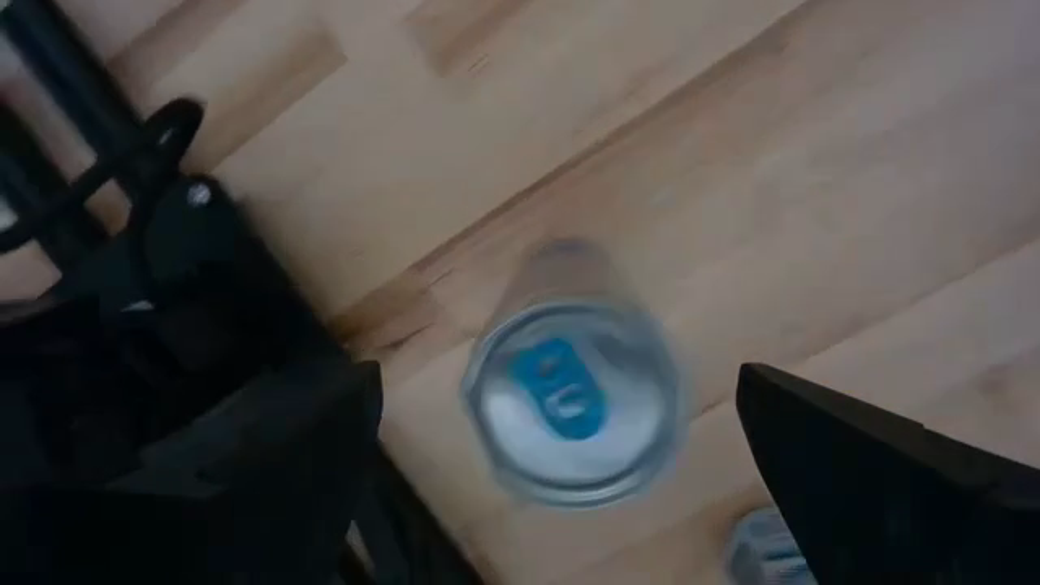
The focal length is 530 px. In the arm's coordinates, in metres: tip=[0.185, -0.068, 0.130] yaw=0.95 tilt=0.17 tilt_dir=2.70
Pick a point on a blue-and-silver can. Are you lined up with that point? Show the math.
Blue-and-silver can: pixel (569, 398)
Going straight down, the gripper lands at: (569, 375)
Offset right in the image ~ 0.000 m
Offset up in the image ~ -0.005 m
Image right, in the arm's axes = (cos(yaw), sin(yaw)) = (cos(0.95), sin(0.95)) = (0.582, 0.813)
Image up, in the arm's axes = (-sin(yaw), cos(yaw)) = (-0.813, 0.582)
Move = offset right * image right + offset up * image up = 0.000 * (0.582, 0.813) + (-0.005) * (-0.813, 0.582) = (0.004, -0.003) m
Goal = tip + move = (0.185, -0.068) + (0.004, -0.003) = (0.189, -0.071) m
Distance to move = sqrt(0.004**2 + (-0.003)**2) = 0.005 m
Lined up (within 0.02 m)? 0.005 < 0.02, so yes
